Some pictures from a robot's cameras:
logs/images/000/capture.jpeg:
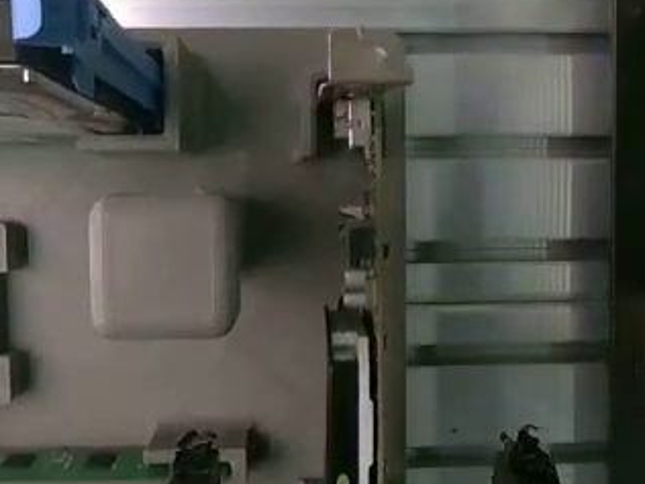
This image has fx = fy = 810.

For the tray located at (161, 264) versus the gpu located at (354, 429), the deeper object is the gpu.
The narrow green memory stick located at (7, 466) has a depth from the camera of 11.2 inches.
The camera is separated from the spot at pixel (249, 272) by 11.9 inches.
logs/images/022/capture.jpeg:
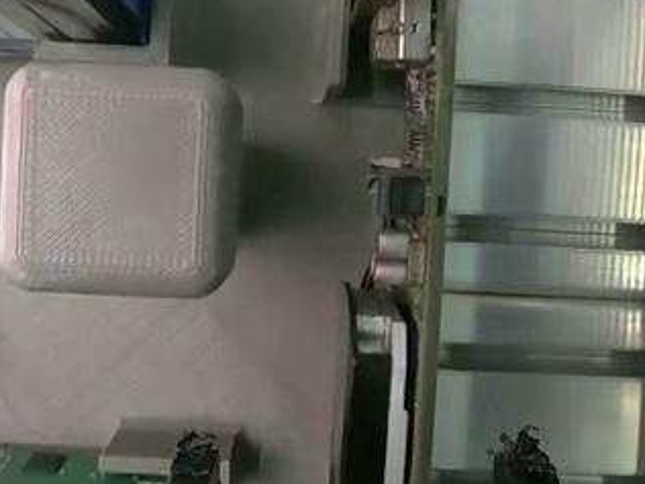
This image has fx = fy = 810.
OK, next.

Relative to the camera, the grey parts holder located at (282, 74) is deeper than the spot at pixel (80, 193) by 5.5 inches.
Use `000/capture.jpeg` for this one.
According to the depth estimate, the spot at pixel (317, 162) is 11.8 inches from the camera.
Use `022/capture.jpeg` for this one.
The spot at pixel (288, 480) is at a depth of 9.7 inches.
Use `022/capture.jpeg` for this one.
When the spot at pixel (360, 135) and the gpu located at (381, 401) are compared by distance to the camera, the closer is the gpu located at (381, 401).
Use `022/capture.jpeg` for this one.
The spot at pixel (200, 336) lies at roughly 9.5 inches from the camera.
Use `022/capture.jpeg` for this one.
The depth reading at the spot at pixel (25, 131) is 3.8 inches.
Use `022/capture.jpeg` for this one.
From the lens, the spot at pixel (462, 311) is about 9.9 inches away.
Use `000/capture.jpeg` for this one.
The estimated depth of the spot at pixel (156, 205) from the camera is 6.3 inches.
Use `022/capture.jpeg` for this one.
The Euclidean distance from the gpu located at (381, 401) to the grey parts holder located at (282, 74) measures 4.4 inches.
